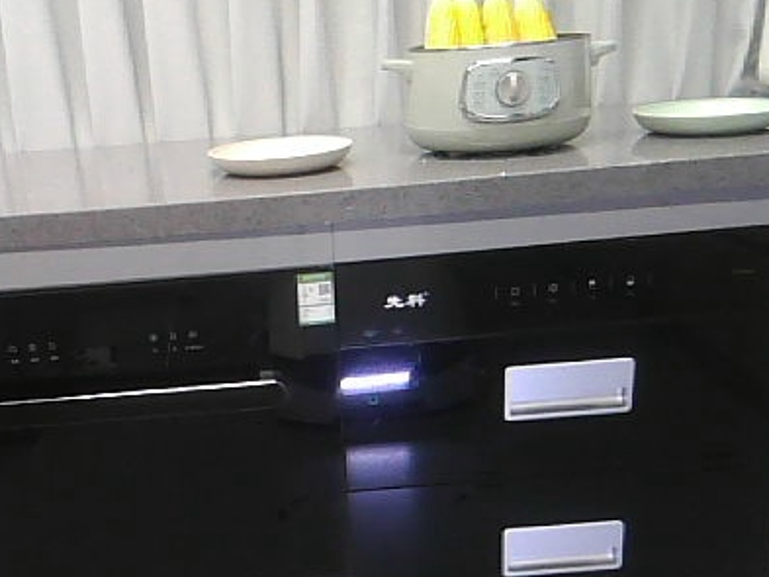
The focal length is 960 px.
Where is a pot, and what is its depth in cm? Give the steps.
Pixel: (517, 94)
Edges: (498, 46), (507, 151)
Size in the image = √((507 − 498)² + (151 − 46)²) = 105 px
Physical size ≈ 12.4 cm
Distance = focal length × physical size / size in the image = 960 × 12.4 / 105 = 113.4 cm
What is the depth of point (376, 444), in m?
1.256
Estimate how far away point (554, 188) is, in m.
1.120
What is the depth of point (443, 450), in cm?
126.2
